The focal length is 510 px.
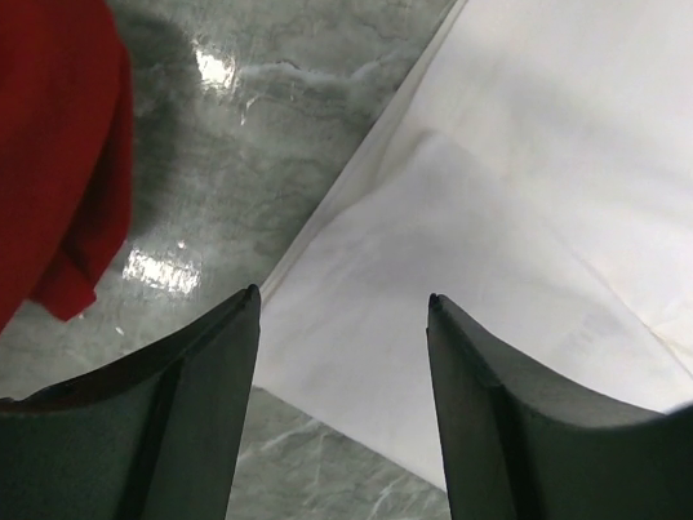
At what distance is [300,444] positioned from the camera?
0.24 meters

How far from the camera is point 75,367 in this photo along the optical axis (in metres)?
0.21

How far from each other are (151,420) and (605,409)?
2.57 inches

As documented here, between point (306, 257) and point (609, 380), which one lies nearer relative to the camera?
point (306, 257)

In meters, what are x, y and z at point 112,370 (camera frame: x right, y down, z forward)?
(-0.041, 0.019, 0.090)

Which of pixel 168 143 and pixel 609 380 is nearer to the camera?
pixel 168 143

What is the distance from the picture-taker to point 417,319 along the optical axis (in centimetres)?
22.3

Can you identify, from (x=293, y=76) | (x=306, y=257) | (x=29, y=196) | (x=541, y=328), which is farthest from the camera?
(x=541, y=328)

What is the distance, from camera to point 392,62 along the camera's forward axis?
7.36 inches

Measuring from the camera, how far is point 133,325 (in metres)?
0.21

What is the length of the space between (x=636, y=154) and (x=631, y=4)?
6.1cm

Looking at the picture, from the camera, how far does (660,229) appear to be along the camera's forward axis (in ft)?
0.74

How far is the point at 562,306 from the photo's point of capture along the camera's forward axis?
0.758 ft

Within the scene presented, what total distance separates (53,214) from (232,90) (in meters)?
0.09

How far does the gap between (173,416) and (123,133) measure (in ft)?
0.29

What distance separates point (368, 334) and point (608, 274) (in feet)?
0.38

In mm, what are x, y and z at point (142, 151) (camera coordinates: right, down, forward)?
(-75, -40, 186)

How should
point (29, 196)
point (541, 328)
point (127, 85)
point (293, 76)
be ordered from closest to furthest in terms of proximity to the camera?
1. point (29, 196)
2. point (127, 85)
3. point (293, 76)
4. point (541, 328)

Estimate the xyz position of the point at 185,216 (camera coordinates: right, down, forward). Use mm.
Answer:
(-62, -17, 195)

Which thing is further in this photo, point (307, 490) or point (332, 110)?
point (307, 490)

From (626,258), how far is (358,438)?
150 mm

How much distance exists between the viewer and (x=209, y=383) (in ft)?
0.35

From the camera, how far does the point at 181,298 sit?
0.21 meters
